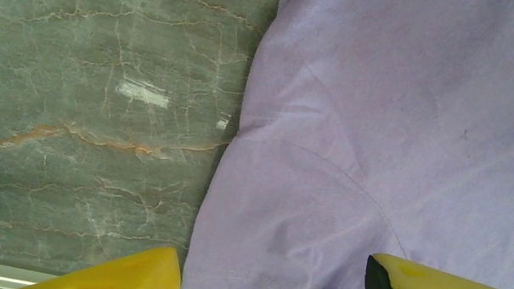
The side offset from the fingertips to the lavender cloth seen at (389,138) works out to 7.0 cm right.
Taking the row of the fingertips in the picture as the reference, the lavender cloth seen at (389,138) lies above it.
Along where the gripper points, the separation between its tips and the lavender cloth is 11.4 cm.
